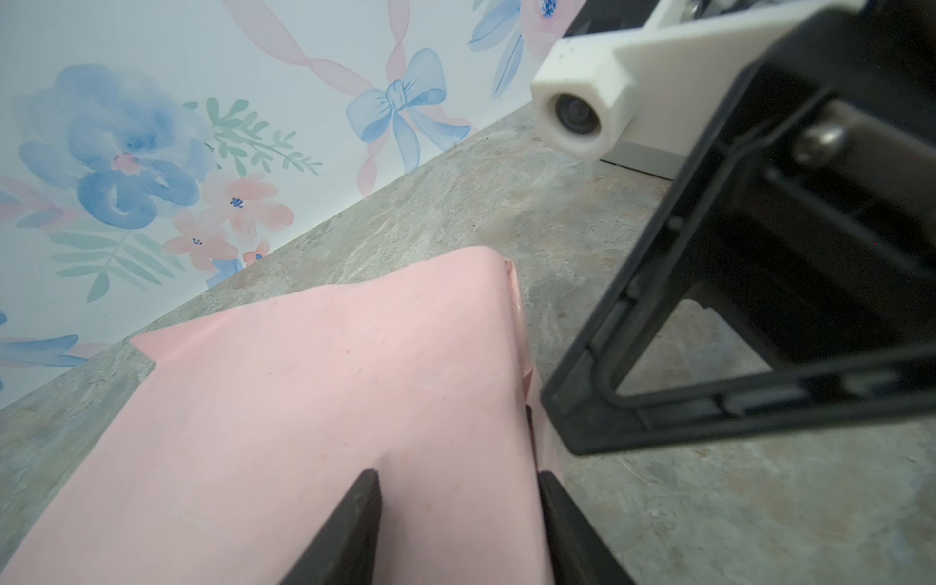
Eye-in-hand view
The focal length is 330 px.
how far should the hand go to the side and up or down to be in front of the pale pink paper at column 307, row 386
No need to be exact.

0.06 m to the left, then 0.00 m up.

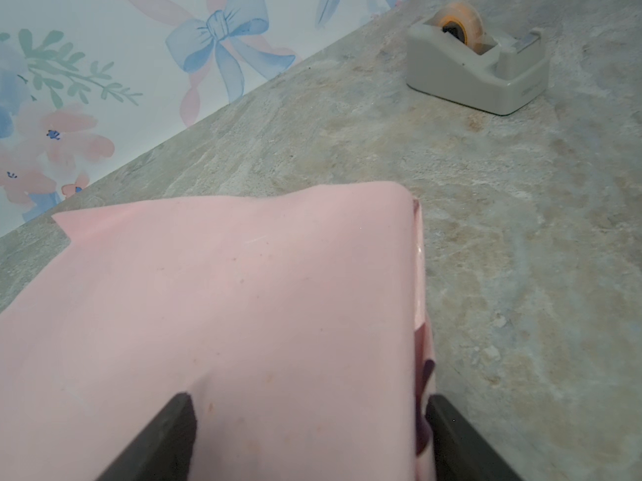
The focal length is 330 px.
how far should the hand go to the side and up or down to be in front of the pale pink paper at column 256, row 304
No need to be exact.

0.02 m to the left, then 0.01 m up.

